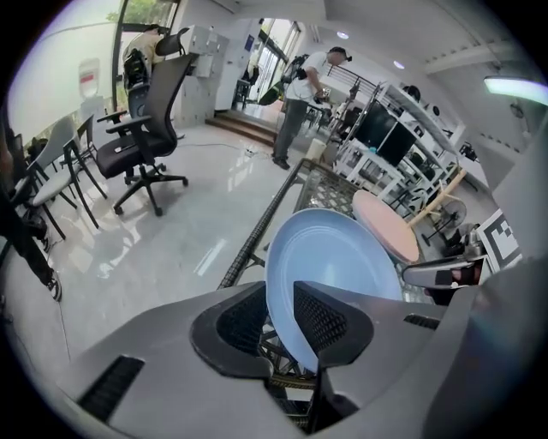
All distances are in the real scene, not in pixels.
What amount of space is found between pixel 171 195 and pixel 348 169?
2688 mm

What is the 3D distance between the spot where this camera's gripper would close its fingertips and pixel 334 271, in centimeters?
9.3

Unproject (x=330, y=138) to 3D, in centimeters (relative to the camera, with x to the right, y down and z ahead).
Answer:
(100.3, -155.1, 218.5)

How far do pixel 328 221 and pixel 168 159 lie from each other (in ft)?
5.826

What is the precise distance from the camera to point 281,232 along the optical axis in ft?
0.468

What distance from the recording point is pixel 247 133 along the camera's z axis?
7.000 feet

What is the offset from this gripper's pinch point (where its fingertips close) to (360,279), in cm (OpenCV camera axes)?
(11.5, 3.9, 5.4)

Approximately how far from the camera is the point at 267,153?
1.927 metres

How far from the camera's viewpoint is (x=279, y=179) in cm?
154.2

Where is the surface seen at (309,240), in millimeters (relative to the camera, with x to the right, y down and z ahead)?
(42, 30, 169)

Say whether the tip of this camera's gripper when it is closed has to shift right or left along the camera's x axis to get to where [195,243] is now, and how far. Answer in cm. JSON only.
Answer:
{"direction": "left", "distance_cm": 54.0}

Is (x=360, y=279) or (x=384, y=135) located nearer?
(x=360, y=279)

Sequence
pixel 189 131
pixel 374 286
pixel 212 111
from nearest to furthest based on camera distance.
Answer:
pixel 374 286, pixel 189 131, pixel 212 111

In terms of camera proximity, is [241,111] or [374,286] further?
[241,111]

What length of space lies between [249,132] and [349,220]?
8.547 feet

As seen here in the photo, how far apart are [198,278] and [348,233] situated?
0.783 meters

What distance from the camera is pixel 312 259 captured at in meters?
0.160

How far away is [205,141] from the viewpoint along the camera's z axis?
162.7 centimetres

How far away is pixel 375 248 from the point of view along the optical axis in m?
0.178

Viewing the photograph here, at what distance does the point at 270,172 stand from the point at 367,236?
5.027ft

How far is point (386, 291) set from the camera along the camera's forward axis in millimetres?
146

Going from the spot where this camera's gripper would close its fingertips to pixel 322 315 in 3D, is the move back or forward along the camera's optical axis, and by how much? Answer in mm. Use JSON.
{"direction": "back", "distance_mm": 39}

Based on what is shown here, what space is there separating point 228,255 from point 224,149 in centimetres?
154.4

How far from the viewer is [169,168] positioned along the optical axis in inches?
42.22

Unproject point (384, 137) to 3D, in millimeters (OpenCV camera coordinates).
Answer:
(1184, -906, 1069)

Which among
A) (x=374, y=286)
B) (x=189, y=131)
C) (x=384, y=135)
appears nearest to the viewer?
(x=374, y=286)

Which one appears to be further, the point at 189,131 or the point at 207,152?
the point at 189,131
